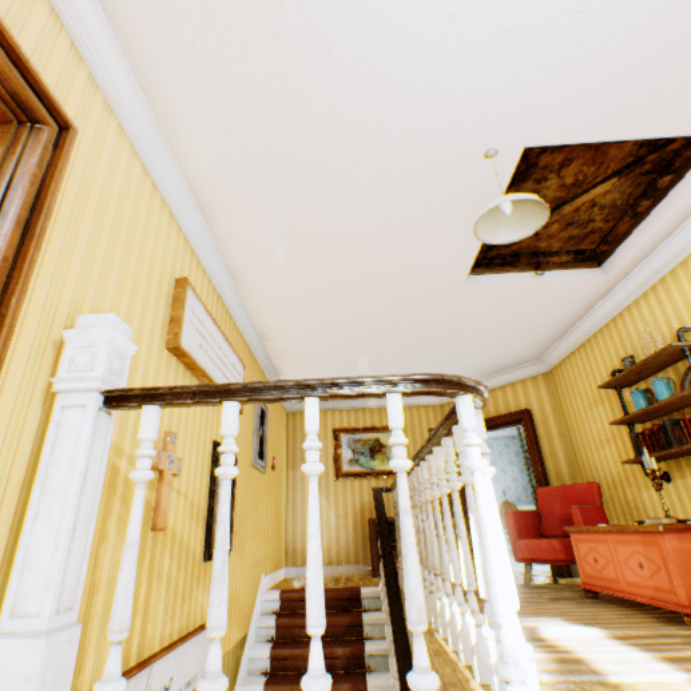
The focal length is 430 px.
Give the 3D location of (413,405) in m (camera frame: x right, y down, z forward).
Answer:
(1.39, 1.21, 9.03)

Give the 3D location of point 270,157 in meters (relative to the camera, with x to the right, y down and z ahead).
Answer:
(-0.56, -1.41, 3.08)

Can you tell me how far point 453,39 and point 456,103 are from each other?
435 millimetres

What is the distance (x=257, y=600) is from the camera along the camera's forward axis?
5.63m

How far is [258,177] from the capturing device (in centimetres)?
325

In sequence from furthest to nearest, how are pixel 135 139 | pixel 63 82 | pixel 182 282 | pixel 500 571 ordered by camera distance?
pixel 182 282 > pixel 135 139 > pixel 63 82 > pixel 500 571

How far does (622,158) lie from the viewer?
11.9 ft

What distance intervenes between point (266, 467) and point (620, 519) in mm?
4687

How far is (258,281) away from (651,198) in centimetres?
392

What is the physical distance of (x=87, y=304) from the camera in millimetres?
2115

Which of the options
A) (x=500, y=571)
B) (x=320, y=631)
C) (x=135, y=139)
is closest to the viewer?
(x=320, y=631)

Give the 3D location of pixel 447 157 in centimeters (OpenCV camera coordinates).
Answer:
(76, -144, 319)

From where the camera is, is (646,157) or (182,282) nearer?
(182,282)

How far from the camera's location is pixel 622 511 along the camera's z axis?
225 inches

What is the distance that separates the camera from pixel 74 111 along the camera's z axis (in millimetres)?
2021

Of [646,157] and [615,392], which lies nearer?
[646,157]

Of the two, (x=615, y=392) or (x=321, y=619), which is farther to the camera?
(x=615, y=392)

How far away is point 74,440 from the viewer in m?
1.67

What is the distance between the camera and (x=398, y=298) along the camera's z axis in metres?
5.22

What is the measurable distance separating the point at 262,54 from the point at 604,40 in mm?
2002

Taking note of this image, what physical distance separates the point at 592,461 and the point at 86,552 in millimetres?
6452

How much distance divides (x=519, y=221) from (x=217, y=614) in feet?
9.62

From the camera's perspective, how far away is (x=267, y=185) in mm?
3337
